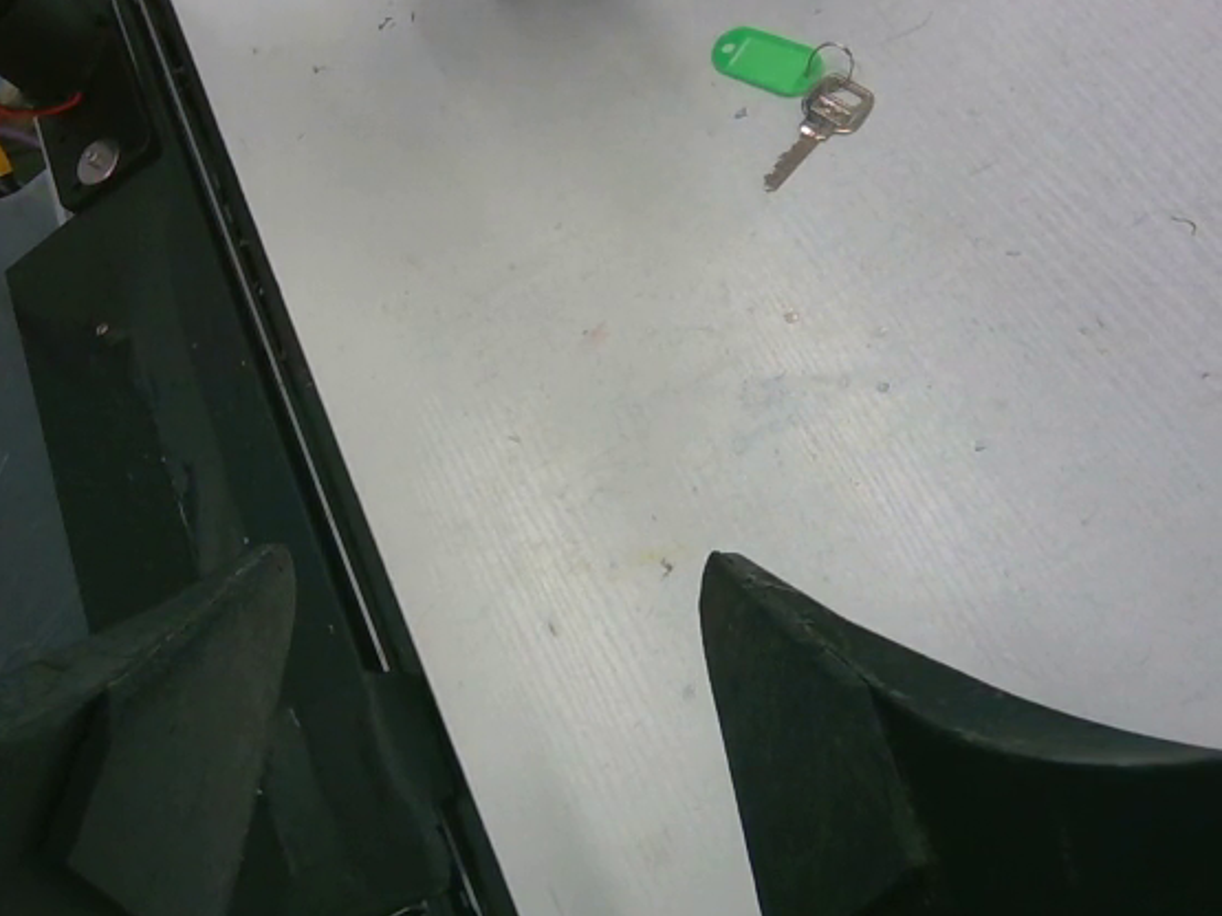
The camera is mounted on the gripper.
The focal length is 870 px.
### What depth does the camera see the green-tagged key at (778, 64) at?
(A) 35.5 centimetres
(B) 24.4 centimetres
A

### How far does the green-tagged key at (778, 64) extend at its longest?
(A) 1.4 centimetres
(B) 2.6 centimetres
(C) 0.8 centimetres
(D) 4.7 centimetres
D

